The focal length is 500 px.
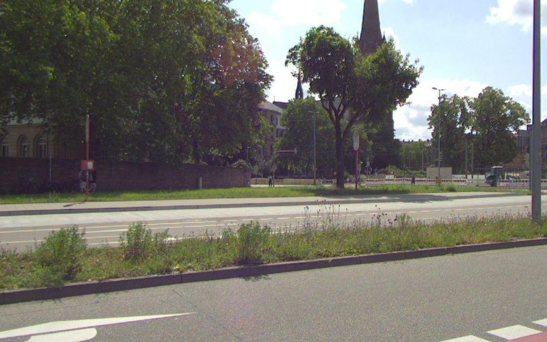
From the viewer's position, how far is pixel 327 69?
33.3 metres

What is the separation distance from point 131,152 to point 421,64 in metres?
22.2

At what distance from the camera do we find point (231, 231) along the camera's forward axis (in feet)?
23.7

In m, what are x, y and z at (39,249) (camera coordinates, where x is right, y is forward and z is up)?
(-3.04, 6.41, -0.98)

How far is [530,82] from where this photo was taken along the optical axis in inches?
485

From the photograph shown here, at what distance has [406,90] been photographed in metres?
33.5

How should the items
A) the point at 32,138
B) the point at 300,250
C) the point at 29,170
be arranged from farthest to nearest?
the point at 32,138, the point at 29,170, the point at 300,250

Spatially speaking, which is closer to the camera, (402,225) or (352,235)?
(352,235)

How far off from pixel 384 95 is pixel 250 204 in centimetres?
1659

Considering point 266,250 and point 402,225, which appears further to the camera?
point 402,225

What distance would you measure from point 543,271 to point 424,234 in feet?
7.60

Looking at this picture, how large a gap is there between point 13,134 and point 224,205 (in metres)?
38.3

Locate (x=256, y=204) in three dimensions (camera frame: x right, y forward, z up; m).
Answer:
(-0.75, 21.07, -1.37)

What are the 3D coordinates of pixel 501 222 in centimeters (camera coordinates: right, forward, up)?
(489, 1092, -106)

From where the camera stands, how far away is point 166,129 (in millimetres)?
38399

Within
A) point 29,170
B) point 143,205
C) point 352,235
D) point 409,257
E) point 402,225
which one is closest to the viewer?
point 409,257

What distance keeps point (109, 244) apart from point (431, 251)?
211 inches

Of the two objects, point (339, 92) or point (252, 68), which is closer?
point (339, 92)

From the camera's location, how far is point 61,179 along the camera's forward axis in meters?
34.0

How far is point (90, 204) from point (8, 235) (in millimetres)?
7782

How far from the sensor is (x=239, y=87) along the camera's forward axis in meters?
50.6

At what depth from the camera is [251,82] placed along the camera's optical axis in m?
46.3

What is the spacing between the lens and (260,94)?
152 feet
